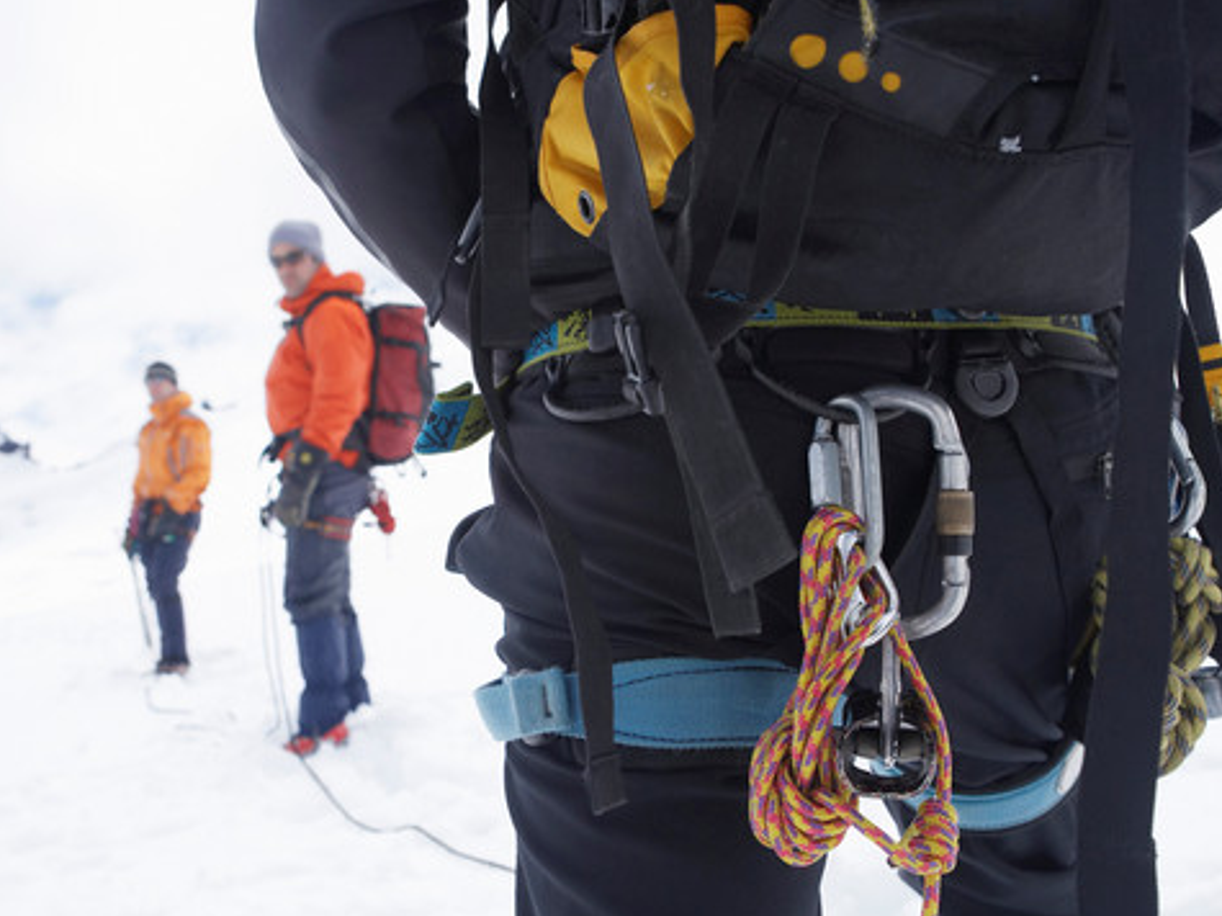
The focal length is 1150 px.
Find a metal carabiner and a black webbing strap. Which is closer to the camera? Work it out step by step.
Metal carabiner: pixel (868, 490), depth ≈ 54.0 cm
Black webbing strap: pixel (510, 299), depth ≈ 60.2 cm
Depths: 54.0 < 60.2
Answer: metal carabiner
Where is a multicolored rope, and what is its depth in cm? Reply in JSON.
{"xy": [806, 729], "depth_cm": 52.2}
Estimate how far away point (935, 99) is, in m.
0.483
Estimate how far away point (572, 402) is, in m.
0.615
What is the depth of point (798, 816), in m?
0.523
